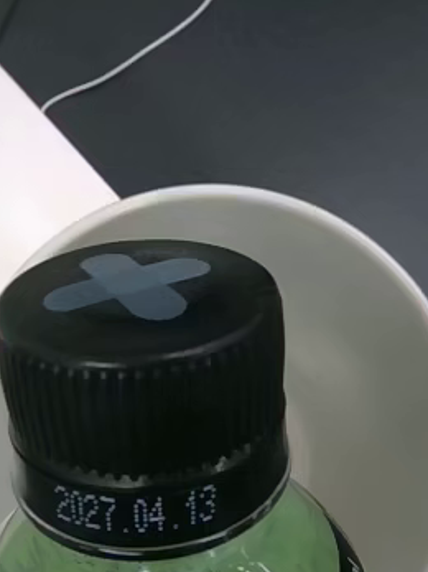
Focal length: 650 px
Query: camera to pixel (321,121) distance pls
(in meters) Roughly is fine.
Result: It's roughly 1.40 m from the lens.
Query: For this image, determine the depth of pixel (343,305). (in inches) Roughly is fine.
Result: 13 in from the camera.
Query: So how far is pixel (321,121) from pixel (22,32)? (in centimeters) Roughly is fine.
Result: That's roughly 68 cm.
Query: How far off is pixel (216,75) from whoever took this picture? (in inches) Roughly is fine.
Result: 57 in or so.
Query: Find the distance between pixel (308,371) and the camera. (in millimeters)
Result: 403 mm from the camera.
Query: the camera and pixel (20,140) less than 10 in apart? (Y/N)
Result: N.
